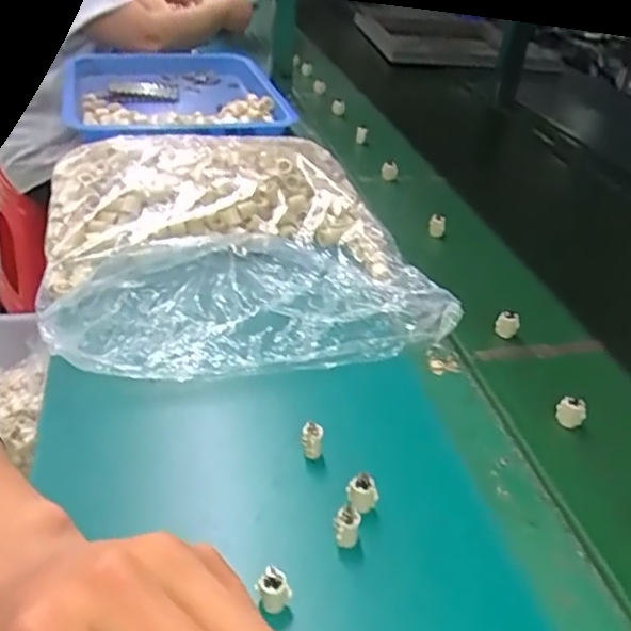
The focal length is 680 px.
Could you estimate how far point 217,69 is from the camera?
1384 mm

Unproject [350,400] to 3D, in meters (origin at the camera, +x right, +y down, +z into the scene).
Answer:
(0.027, 0.066, 0.528)

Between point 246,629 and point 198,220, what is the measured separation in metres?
0.57

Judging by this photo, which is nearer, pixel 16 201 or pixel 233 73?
pixel 233 73

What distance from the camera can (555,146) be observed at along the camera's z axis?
1.15 metres

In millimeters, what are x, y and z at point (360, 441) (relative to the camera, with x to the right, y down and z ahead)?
(33, 92, 492)

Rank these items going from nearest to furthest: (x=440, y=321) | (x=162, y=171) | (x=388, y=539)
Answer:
(x=388, y=539)
(x=440, y=321)
(x=162, y=171)

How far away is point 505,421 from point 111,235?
16.29 inches

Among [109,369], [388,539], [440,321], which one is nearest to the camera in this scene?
[388,539]

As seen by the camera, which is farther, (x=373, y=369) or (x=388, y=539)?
(x=373, y=369)

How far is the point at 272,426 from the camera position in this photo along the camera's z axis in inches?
20.54

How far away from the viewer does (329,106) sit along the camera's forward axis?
1.25 m

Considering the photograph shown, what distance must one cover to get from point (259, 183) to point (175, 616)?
0.64 m

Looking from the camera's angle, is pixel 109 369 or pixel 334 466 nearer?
pixel 334 466

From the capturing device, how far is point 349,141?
1.14m

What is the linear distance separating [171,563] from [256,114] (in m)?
0.94

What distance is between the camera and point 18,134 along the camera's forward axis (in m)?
1.48

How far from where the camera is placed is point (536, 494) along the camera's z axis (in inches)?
18.35

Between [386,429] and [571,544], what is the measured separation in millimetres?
147

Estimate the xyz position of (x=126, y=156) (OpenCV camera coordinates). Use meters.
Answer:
(-0.221, -0.186, 0.788)

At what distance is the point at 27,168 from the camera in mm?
1519

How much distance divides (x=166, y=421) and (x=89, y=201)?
0.29m

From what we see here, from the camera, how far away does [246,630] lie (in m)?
0.20
